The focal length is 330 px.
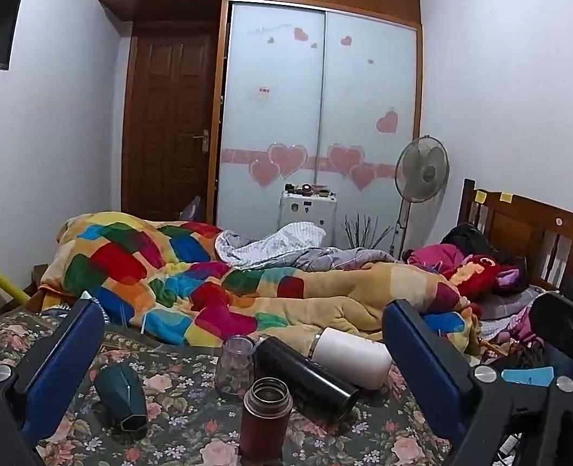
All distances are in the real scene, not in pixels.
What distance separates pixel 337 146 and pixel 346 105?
0.32 m

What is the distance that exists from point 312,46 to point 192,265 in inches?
74.05

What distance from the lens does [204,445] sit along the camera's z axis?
0.40 m

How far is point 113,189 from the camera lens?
9.446 feet

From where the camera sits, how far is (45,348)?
0.246 ft

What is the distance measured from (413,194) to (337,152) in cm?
67.6

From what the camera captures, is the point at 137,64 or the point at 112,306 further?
the point at 137,64

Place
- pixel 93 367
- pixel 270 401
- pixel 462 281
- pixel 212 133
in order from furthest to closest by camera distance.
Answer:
1. pixel 212 133
2. pixel 462 281
3. pixel 93 367
4. pixel 270 401

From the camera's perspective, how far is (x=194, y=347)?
29.26 inches

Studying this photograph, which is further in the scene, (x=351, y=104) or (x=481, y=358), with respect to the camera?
(x=351, y=104)

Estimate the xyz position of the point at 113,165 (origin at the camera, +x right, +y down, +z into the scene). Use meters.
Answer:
(-1.634, -0.625, 2.814)

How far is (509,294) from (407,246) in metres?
1.45

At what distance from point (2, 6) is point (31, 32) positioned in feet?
1.32

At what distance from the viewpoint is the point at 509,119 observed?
138.3 cm

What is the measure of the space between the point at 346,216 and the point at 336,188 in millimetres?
228

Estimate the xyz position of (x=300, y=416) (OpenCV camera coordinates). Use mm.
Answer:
(30, 292, 474)

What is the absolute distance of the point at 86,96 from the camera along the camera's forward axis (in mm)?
2070

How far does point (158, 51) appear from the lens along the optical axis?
258.5 cm

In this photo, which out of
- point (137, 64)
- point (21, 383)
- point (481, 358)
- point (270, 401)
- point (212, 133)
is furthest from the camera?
point (137, 64)

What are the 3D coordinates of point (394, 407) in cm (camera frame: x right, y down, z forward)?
(19.4, 30.0, 49.9)

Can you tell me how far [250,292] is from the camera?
102.9cm

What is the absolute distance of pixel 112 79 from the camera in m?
2.48

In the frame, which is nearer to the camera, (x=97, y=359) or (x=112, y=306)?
(x=97, y=359)
